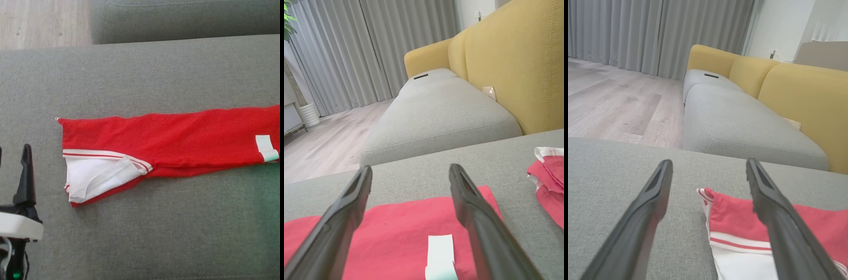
For this image, determine the depth of pixel (331, 44).
a) 6.86 metres
b) 4.89 metres
c) 2.50 metres
d) 3.49 metres
d
Distance, pixel (379, 93) to the garment located at (400, 233)?
a) 3.86 metres
b) 14.71 metres
c) 6.03 metres
d) 9.41 metres
a
Could you estimate how far pixel (503, 122) is from the camera?
a) 0.88 metres
b) 0.62 metres
b
Along the optical axis, what's the offset from the garment located at (400, 233) to pixel (318, 87)?
a) 5.38 metres
b) 3.59 metres
b
Pixel (320, 172) further away than pixel (379, 93)?
a) Yes
b) No
b
How far does the camera sit from pixel (484, 137)?
a) 0.28 metres
b) 0.19 metres
c) 0.61 metres
d) 0.41 metres
c
Estimate the distance between the camera and pixel (411, 11).
a) 3.30 metres
b) 5.75 metres
c) 1.90 metres
a
